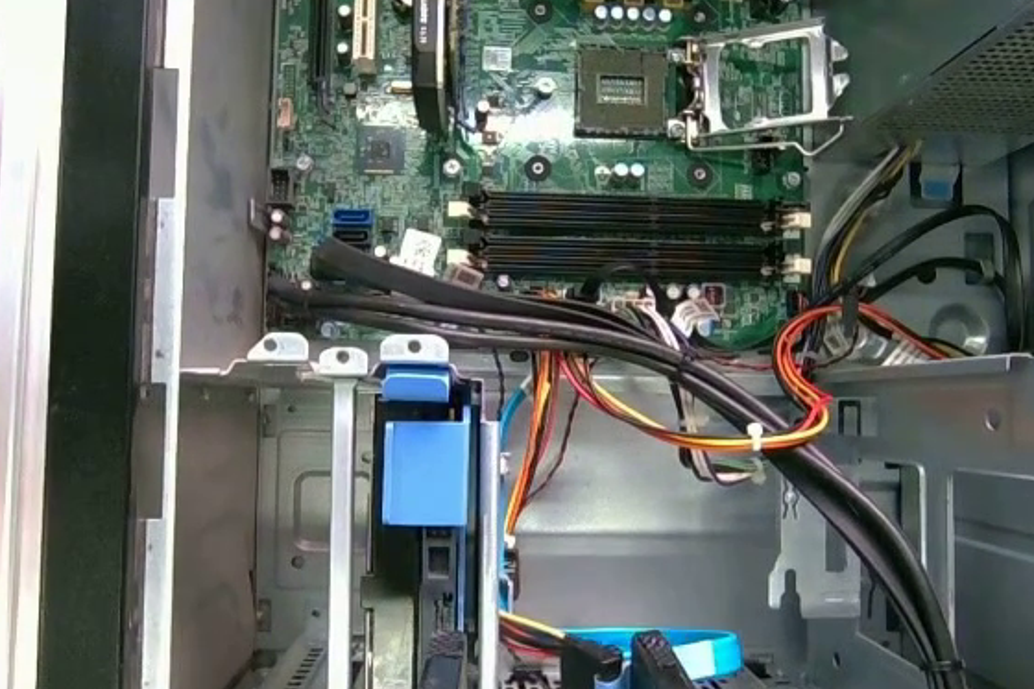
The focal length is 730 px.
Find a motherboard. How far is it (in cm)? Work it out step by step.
Position in the image: (490, 82)
Edges: (274, 108), (799, 134)
Apparent size = sqrt((799 - 274)^2 + (134 - 108)^2) = 526 px
True size ≈ 23.7 cm
Distance from the camera = focal length * true size / apparent size = 730 * 23.7 / 526 = 32.9 cm
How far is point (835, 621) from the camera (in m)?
0.305
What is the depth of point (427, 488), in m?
0.183
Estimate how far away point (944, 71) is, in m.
0.256
